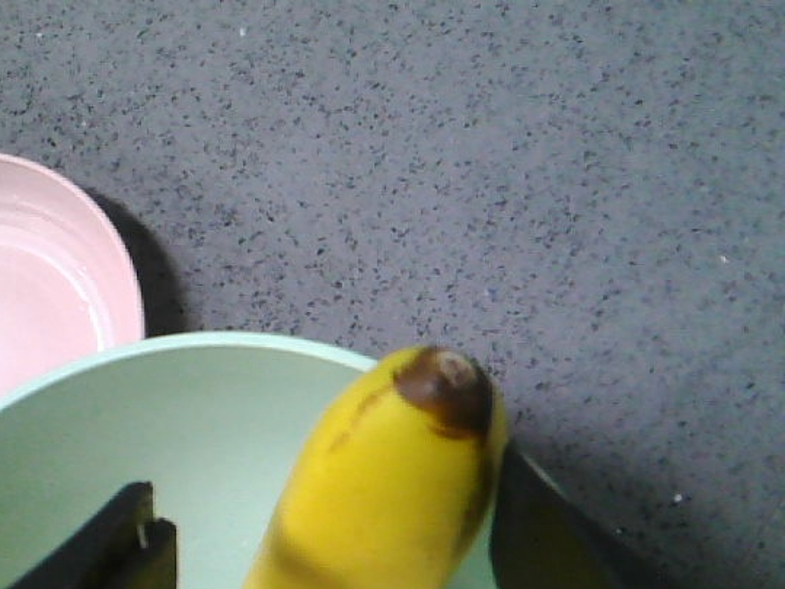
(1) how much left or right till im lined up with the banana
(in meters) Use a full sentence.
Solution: Measured left/right from the fingertips, the banana sits 0.009m to the right.
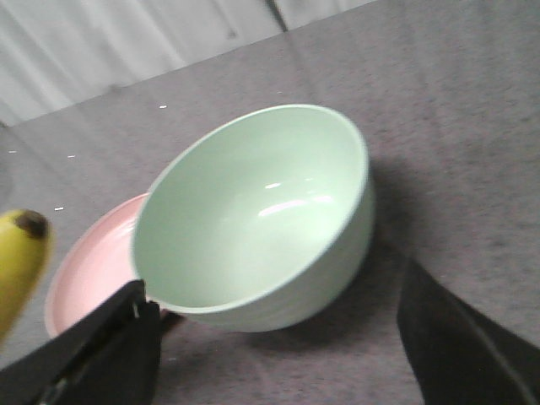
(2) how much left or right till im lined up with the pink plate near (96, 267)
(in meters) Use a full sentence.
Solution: Measured left/right from the fingertips, the pink plate sits 0.202m to the left.
